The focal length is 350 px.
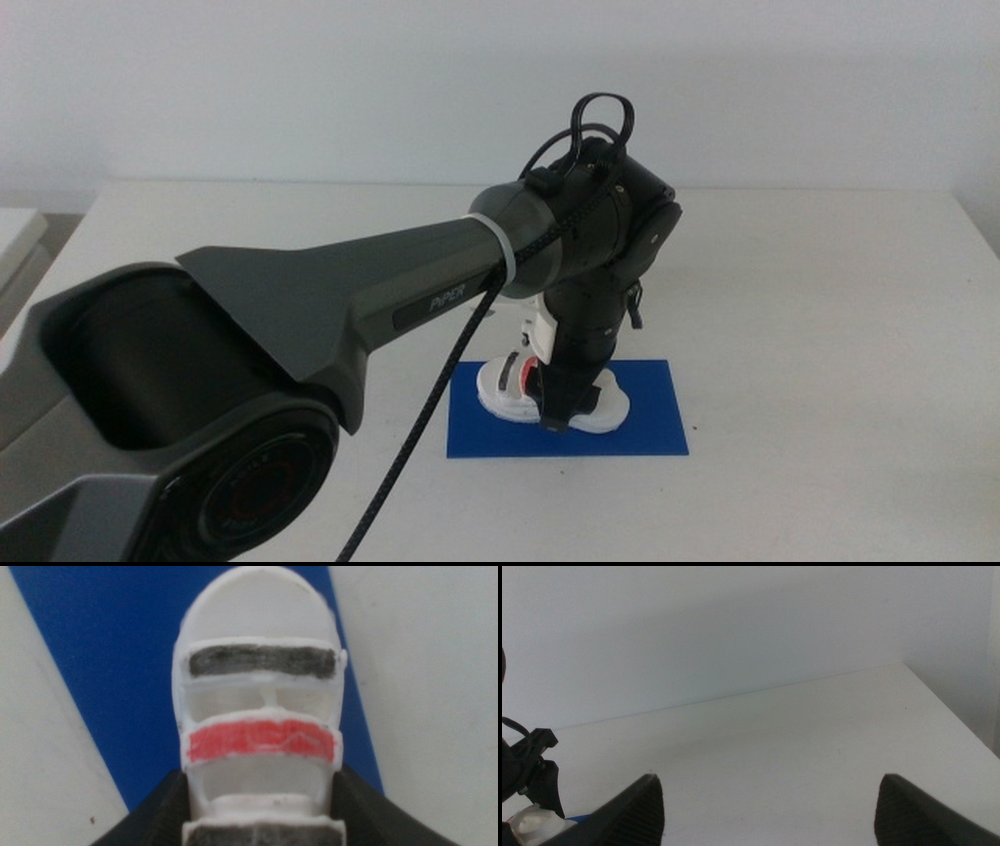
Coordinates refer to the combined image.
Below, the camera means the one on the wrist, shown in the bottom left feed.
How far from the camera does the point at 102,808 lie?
138 mm

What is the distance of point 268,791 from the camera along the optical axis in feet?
0.31

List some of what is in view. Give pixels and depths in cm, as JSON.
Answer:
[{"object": "mat", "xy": [102, 667], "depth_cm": 12.5}, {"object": "shoe", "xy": [260, 683], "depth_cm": 9.9}]

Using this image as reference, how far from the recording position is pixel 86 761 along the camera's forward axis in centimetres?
13.3

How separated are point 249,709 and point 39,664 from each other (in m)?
0.08

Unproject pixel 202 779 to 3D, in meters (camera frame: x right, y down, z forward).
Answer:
(-0.014, 0.020, 0.098)

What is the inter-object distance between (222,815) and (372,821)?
0.123 feet

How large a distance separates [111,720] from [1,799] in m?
0.05

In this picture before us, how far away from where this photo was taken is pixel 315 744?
100 millimetres

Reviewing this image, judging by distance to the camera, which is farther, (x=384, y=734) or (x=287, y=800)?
(x=384, y=734)

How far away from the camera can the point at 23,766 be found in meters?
0.13

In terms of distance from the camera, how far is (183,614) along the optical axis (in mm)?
124

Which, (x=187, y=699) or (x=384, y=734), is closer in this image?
(x=187, y=699)

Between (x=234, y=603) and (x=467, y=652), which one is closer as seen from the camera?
(x=234, y=603)

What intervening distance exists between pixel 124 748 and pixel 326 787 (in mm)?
77

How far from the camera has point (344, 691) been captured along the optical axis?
5.52 inches

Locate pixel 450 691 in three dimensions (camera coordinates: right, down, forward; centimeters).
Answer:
(8.2, -0.7, 14.7)

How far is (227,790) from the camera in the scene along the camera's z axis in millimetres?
96
